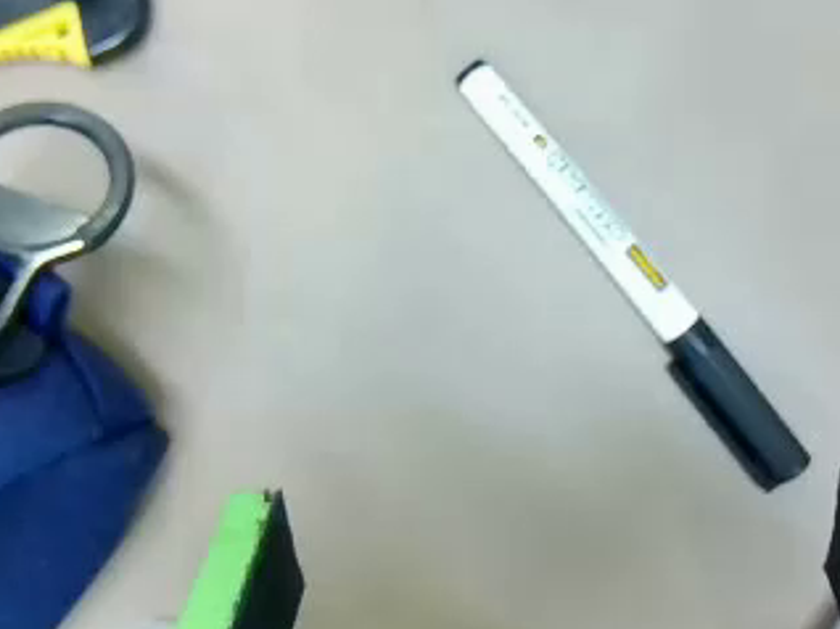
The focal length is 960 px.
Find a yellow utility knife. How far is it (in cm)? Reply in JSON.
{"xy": [72, 3], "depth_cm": 23.1}
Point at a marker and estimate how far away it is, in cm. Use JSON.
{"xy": [711, 379], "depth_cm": 24.6}
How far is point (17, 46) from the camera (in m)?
0.230
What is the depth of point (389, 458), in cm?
23.9
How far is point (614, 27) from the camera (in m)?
0.258
